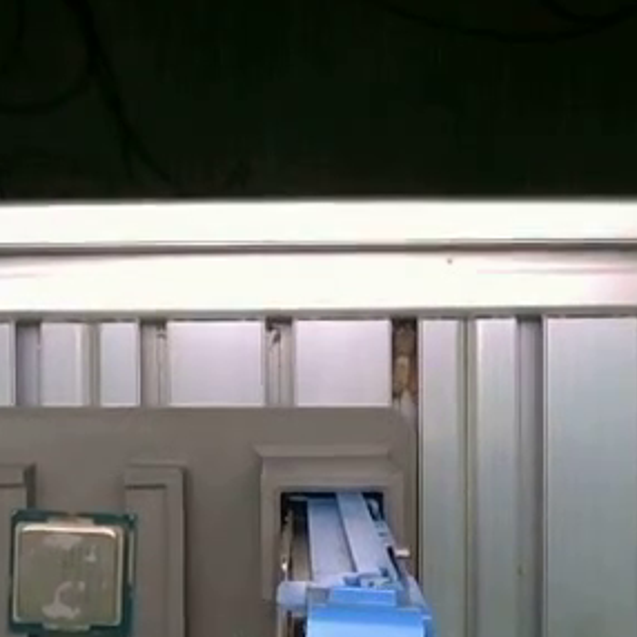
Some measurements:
Sliding the disk straight sideways in the image until it meets the processor, which direction would it travel: right or left? left
If a person has spotted the processor, is looking leftward in the picture the right advice for finding the disk? no
Would it be wrong to say the part of the grey tray at (212, 444) is in the right half of the picture? yes
Towing the processor and the disk away from the lens together, is the processor the trailing one? no
